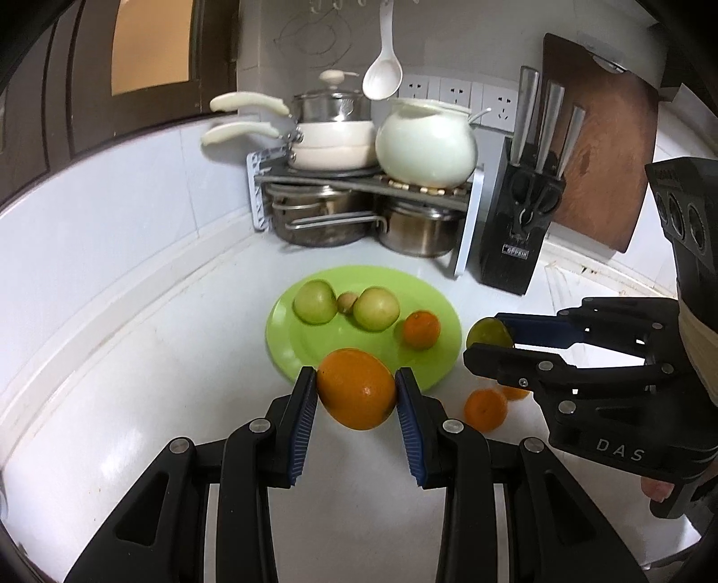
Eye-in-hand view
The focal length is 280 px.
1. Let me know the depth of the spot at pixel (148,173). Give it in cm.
28.5 cm.
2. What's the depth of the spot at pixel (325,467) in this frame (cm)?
19.6 cm.
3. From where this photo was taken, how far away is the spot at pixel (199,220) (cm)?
40.9 cm.
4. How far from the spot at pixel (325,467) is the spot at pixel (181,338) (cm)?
23.8 cm.
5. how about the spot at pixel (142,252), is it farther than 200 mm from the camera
Yes.
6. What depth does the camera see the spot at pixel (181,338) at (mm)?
298 mm.
